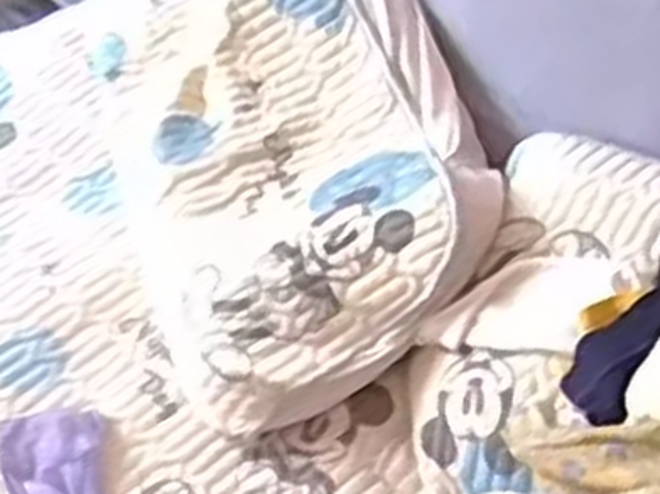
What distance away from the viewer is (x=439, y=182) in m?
1.19

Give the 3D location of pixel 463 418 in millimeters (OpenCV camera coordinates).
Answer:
(119, 155, 1148)

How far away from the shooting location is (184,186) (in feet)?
4.49

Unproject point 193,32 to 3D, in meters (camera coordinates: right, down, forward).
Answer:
(-0.157, -0.245, 1.467)

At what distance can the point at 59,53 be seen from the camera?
1567 millimetres

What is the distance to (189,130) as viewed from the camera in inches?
54.84

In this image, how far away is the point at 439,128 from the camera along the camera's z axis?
1.35 m

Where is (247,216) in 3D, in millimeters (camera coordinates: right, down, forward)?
(-84, -30, 1283)

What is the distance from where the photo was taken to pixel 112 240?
1372 mm

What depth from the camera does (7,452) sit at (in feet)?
3.94

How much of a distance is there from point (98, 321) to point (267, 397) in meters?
0.24

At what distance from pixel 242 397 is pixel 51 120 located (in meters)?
0.49

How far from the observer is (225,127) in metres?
1.38

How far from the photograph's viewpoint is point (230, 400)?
1209mm

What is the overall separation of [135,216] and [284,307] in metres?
0.26
